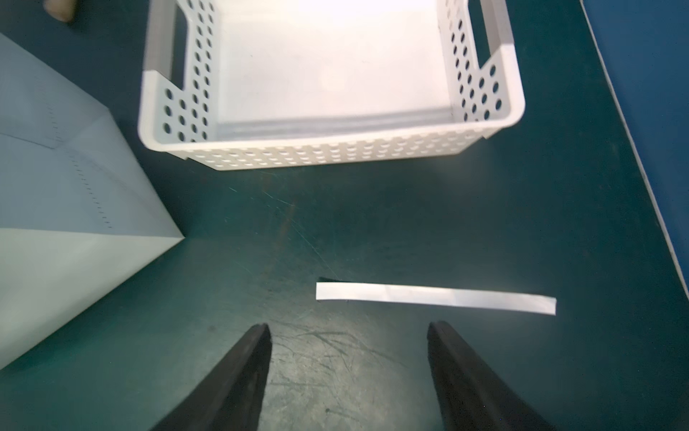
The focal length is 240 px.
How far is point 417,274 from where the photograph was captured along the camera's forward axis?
247 mm

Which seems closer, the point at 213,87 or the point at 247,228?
the point at 247,228

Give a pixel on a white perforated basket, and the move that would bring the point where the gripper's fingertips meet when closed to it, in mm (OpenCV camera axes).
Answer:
(336, 149), offset (-12, -98, 120)

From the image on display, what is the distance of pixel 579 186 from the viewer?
26.1 centimetres

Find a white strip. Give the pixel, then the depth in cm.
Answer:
(436, 298), 24.4 cm

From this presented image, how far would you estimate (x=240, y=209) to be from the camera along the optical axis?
0.846ft

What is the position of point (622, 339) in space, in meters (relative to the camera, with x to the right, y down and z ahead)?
(0.275, 0.123, 0.238)

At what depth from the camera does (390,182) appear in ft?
0.859

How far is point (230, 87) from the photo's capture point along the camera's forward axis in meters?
0.283

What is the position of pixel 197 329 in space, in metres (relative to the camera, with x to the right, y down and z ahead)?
(-0.144, 0.113, 0.238)

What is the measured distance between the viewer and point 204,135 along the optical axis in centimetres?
26.3

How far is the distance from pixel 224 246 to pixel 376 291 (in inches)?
6.46

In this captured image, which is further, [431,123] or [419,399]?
[431,123]

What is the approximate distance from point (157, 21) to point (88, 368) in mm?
310

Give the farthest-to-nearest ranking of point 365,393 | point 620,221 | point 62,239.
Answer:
point 620,221
point 365,393
point 62,239

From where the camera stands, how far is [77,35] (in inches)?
11.66

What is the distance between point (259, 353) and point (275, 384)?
0.187m

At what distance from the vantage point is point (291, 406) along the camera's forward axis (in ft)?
0.748

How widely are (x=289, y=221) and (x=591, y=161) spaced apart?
1.106 feet
